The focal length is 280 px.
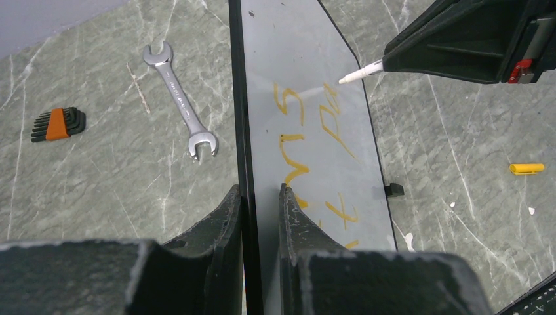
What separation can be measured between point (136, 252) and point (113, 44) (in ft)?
1.79

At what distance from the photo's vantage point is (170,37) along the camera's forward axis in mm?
474

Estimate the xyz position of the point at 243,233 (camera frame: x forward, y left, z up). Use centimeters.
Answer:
(11.3, 1.3, -3.0)

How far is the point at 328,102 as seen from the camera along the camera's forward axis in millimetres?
254

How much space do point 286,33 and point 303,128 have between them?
76 millimetres

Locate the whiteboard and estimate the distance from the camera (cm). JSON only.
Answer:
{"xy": [295, 52], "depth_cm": 21.6}

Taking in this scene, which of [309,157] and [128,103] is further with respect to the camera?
[128,103]

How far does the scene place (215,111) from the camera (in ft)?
1.42

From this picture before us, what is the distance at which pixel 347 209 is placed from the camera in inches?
9.12

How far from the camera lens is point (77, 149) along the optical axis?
42.1cm

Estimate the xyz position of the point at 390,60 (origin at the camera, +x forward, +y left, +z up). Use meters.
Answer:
(0.225, -0.090, 0.079)

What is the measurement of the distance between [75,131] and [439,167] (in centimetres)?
54.2

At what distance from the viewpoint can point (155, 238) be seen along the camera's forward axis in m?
0.38

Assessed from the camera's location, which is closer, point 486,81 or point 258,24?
point 258,24

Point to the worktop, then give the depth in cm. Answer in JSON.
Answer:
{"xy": [105, 177], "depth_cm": 40.8}

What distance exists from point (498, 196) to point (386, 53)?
0.30 metres

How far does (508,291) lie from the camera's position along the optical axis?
14.06 inches

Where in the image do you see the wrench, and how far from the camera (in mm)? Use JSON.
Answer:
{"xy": [180, 98], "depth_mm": 439}

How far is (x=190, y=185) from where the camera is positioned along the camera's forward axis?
1.320ft

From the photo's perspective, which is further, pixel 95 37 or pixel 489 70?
pixel 95 37
